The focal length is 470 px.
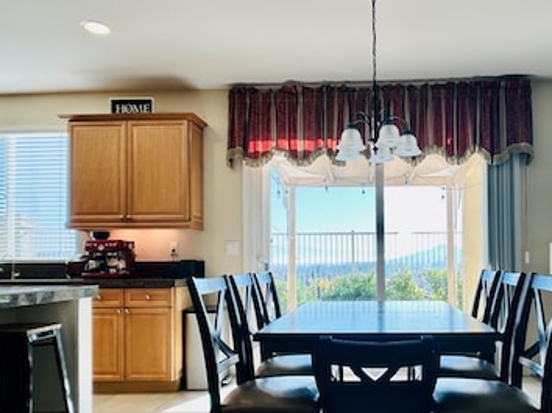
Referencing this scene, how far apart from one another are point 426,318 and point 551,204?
276cm

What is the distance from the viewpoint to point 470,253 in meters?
4.73

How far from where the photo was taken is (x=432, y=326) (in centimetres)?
183

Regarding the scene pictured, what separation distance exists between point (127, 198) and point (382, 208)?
230 centimetres

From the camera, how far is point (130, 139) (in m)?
4.49

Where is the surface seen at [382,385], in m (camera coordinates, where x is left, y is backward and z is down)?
(-0.34, -1.44, 0.58)

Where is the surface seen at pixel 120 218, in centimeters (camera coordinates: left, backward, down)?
(132, -445, 13)

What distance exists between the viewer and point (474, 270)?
4.57 metres

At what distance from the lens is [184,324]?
4.22 metres

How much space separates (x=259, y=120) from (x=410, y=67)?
4.79 ft

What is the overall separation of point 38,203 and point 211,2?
2924mm

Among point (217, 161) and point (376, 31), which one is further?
point (217, 161)

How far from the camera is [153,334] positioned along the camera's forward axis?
13.3ft

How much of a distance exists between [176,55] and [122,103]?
1.06 meters

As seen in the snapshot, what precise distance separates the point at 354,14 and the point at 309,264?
294 cm

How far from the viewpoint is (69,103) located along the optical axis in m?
5.06

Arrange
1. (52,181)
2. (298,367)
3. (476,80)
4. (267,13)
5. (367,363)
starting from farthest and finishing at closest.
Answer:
(52,181) > (476,80) > (267,13) > (298,367) > (367,363)

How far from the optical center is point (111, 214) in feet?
14.7

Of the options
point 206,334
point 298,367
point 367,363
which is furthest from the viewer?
point 298,367

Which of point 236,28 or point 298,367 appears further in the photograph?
point 236,28

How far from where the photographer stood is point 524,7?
294 centimetres

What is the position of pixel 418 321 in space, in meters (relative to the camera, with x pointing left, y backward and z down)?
(-0.63, -1.97, 0.51)

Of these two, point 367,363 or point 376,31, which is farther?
point 376,31
